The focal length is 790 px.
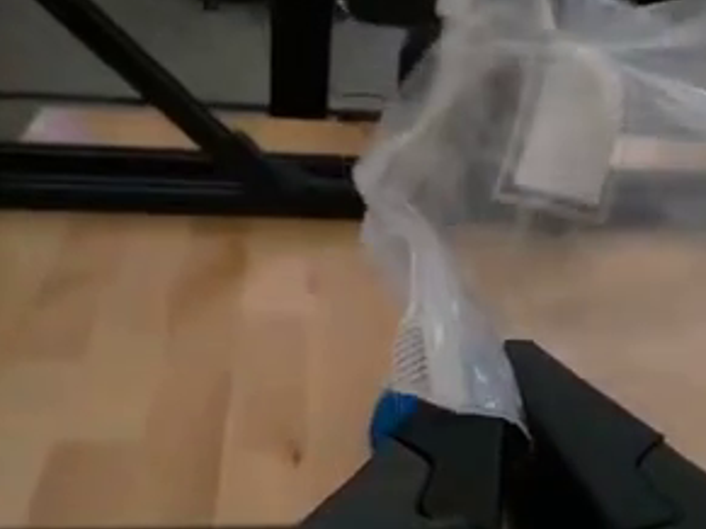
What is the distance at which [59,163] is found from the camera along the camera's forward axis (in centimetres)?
64.1

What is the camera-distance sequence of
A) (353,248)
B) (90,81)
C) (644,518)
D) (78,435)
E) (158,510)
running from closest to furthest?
(644,518), (158,510), (78,435), (353,248), (90,81)

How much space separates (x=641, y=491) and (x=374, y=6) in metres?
0.18

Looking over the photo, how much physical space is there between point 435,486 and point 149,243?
53.9 cm

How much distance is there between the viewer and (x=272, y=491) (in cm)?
40.0

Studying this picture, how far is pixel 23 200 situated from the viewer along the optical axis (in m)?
0.61

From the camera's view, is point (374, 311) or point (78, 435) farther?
point (374, 311)

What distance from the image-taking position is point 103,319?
0.51 metres

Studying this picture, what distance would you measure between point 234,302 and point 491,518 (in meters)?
0.48

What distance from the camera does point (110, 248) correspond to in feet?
1.88

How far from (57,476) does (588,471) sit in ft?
1.26

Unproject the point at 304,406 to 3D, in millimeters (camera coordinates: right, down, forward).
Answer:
(-26, 80, 451)

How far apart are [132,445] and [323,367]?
11.7cm

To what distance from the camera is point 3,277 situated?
539 mm

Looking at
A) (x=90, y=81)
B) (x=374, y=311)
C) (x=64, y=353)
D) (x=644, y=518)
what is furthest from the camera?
(x=90, y=81)

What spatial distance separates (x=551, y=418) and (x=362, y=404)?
382 millimetres

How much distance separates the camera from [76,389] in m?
0.46

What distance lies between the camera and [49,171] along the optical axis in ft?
2.10

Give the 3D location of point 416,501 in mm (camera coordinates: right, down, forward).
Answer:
(5, 19, 63)

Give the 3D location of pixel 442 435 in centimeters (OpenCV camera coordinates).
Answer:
(0.9, 1.6, 7.5)

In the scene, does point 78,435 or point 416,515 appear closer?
point 416,515

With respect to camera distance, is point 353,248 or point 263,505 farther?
point 353,248

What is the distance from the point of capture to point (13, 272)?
542 millimetres
